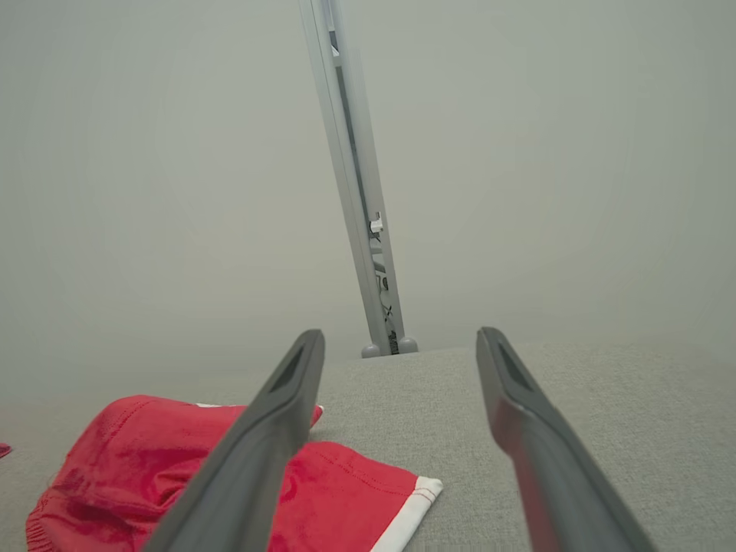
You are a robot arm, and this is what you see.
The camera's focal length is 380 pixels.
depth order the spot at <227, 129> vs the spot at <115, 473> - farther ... The spot at <227, 129>
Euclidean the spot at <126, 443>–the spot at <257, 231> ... 19.3 inches
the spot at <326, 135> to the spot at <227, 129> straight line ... 6.7 inches
